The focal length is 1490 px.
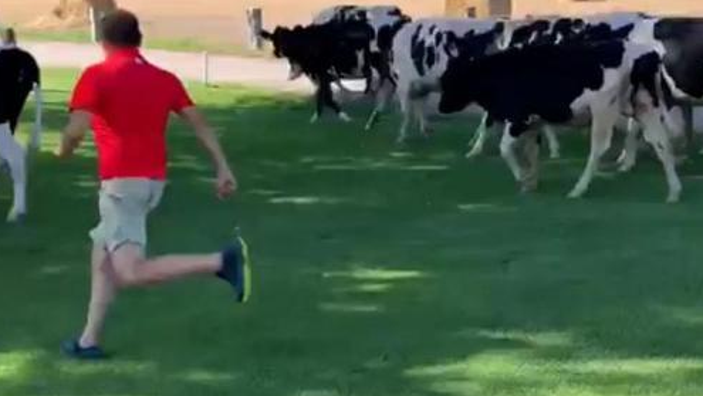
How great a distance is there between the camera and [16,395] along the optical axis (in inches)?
266

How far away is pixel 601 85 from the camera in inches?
502

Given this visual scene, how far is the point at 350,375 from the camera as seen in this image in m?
6.93

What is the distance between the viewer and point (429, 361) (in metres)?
7.16

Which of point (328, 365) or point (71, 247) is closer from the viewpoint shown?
point (328, 365)

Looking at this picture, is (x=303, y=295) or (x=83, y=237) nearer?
(x=303, y=295)

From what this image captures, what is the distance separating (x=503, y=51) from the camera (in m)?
13.7

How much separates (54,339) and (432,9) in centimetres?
3332

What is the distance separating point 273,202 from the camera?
1254cm

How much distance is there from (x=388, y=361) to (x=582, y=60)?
6287 millimetres

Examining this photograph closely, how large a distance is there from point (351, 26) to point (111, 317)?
12486 millimetres

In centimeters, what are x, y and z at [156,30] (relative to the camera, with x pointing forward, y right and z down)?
(3667, -476, -411)

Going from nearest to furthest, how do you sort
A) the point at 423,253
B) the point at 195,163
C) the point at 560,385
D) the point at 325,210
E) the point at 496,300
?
the point at 560,385 → the point at 496,300 → the point at 423,253 → the point at 325,210 → the point at 195,163

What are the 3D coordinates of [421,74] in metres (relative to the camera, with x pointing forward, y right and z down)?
(17.60, 0.82, -1.46)

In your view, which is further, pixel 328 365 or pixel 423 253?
pixel 423 253

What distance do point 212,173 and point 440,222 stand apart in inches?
151

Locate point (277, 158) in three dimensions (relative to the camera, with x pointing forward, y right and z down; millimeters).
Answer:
(15593, -769, -416)

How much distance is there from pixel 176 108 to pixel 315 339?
143 centimetres

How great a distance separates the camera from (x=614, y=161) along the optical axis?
49.8 ft

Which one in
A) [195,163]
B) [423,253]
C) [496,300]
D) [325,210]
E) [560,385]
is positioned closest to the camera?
[560,385]

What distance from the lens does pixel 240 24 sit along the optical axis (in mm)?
39090

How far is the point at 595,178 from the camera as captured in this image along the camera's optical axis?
13787 mm

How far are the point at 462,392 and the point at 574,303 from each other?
193 centimetres
